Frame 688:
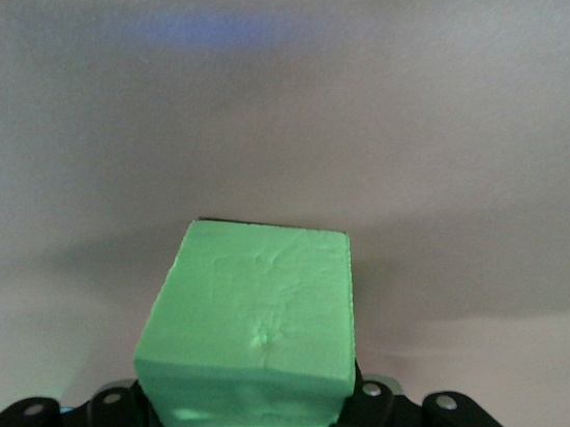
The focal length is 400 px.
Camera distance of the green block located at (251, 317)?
It's 4.5 inches away.
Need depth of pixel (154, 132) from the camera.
It's roughly 5.4 inches from the lens.
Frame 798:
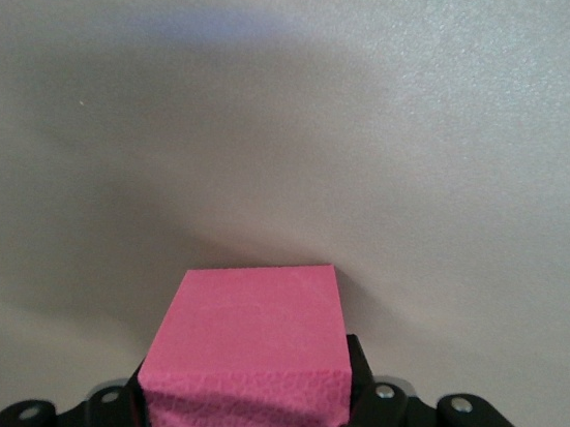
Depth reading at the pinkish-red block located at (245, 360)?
That's 4.6 inches.
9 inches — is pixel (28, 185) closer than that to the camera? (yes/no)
Yes
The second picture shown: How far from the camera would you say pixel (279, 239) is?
6.3 inches.
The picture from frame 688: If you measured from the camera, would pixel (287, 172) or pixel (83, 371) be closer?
Pixel (287, 172) is closer to the camera.
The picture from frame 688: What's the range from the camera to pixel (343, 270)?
It's 5.1 inches away.
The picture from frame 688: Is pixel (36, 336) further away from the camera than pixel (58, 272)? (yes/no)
Yes
